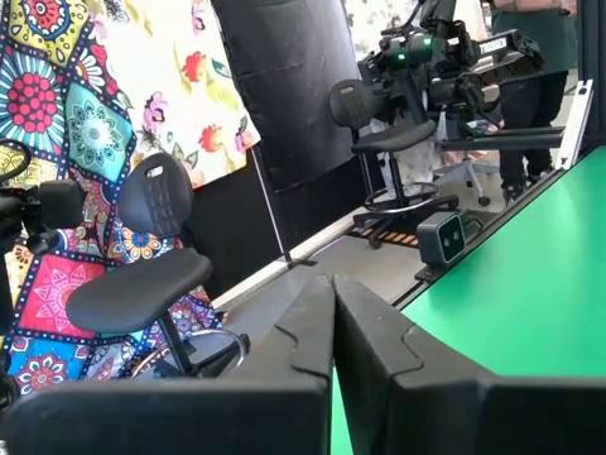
**Question:** Estimate how far from the lens point (436, 180) is. Tell me briefly.
**Answer:** The depth of point (436, 180) is 3.14 metres.

**Question:** Estimate how far from the lens point (359, 106) is. Tell me briefly.
**Answer:** The depth of point (359, 106) is 2.66 metres.

**Question:** Estimate how far from the lens point (346, 23) is. Tell me briefly.
**Answer:** The depth of point (346, 23) is 2.73 metres.

**Question:** Estimate how far from the lens point (501, 287) is. Tell me briefly.
**Answer:** The depth of point (501, 287) is 0.39 metres.

**Question:** Estimate how far from the lens point (164, 196) is. Tell me briefly.
**Answer:** The depth of point (164, 196) is 1.50 metres.

